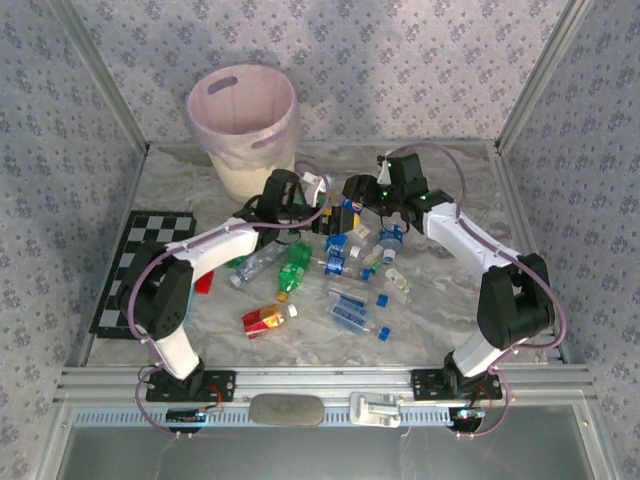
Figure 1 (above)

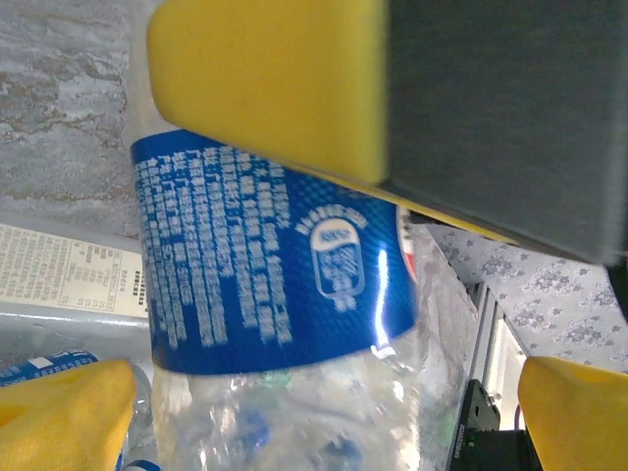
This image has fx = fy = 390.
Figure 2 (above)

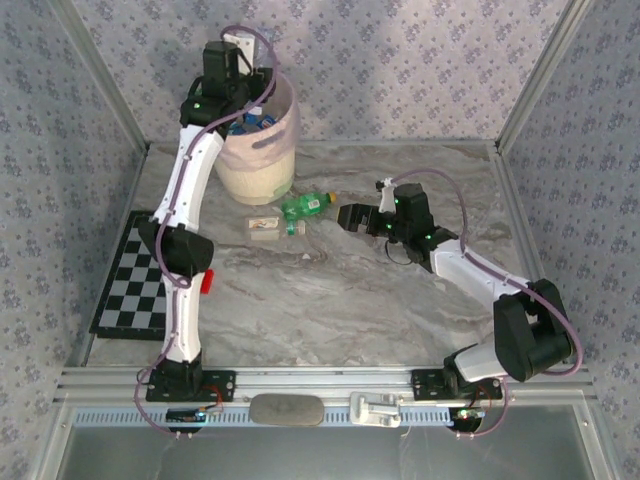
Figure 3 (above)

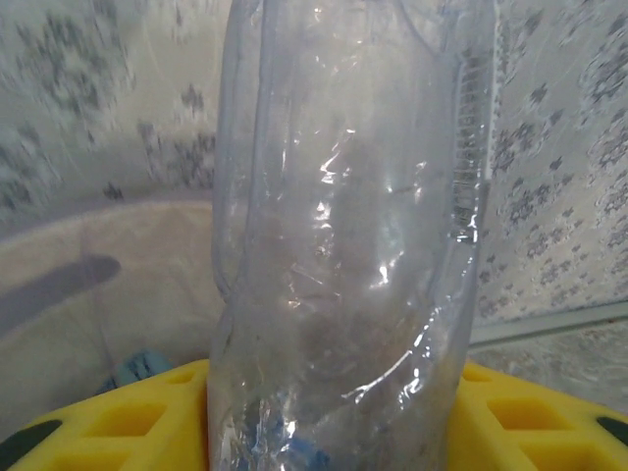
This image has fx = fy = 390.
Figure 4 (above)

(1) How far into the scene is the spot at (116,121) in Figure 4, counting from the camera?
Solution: Around 8.4 in
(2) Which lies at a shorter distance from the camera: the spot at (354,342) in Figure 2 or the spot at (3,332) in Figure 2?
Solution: The spot at (354,342) in Figure 2
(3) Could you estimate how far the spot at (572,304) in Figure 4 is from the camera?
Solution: Around 22.4 in
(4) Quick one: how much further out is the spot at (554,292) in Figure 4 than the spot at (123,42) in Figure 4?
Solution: Around 13.3 in
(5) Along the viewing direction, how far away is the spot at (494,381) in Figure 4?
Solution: Around 2.9 in
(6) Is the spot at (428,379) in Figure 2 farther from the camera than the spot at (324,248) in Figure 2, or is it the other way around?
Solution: The spot at (428,379) in Figure 2
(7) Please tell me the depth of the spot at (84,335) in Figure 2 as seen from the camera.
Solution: Around 6.9 in
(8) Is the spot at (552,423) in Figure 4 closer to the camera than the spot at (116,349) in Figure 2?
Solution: Yes
